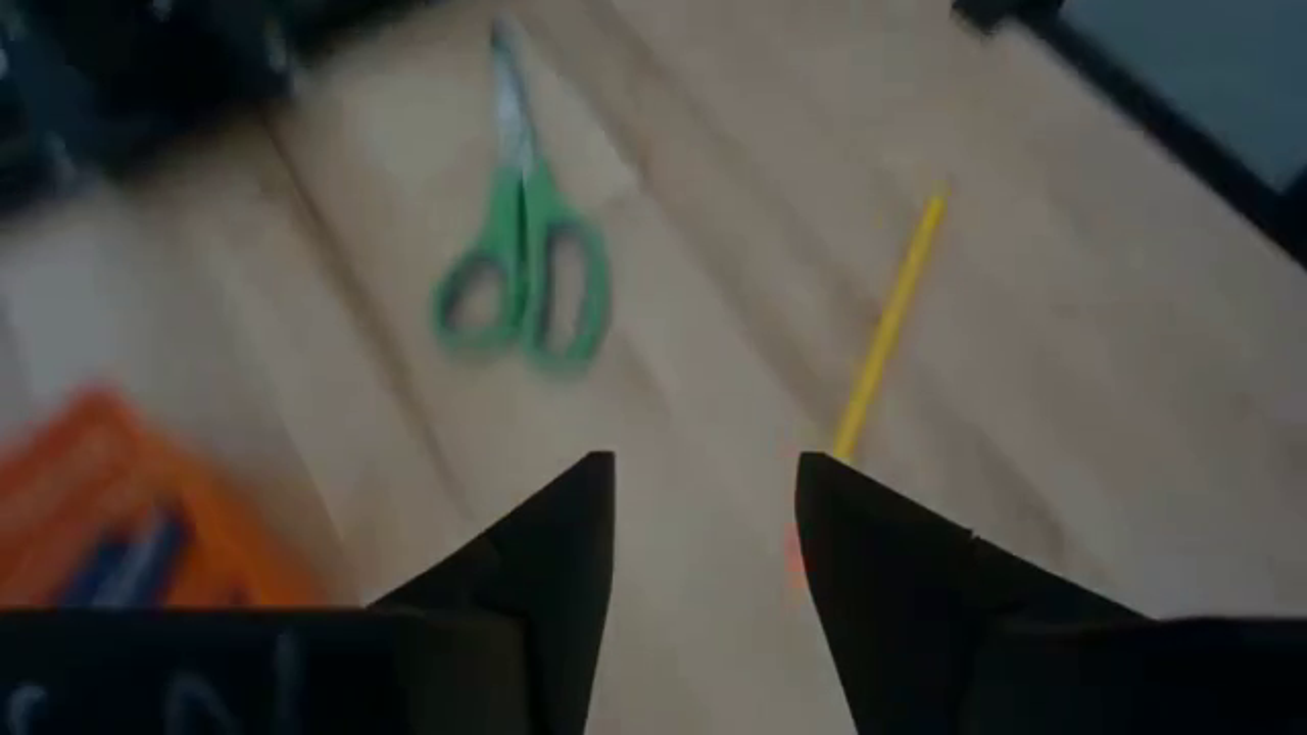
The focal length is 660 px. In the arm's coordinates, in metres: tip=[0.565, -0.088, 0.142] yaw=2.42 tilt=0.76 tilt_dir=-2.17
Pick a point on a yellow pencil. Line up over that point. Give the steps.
Yellow pencil: at (889, 335)
Spot straight below the gripper: (734, 579)
Error right in the image ≈ 0.065 m
Error up in the image ≈ 0.091 m
Image right, in the arm's axes = (cos(yaw), sin(yaw)) = (cos(2.42), sin(2.42)) = (-0.751, 0.661)
Image up, in the arm's axes = (-sin(yaw), cos(yaw)) = (-0.661, -0.751)
Move = error right · image right + error up · image up = 0.065 · (-0.751, 0.661) + 0.091 · (-0.661, -0.751) = (-0.109, -0.025) m
Target = tip + move = (0.565, -0.088) + (-0.109, -0.025) = (0.456, -0.113) m
Length of the move = √((-0.109)² + (-0.025)²) = 0.112 m
Lined up before moving (within 0.02 m)? 0.112 ≥ 0.02, so no
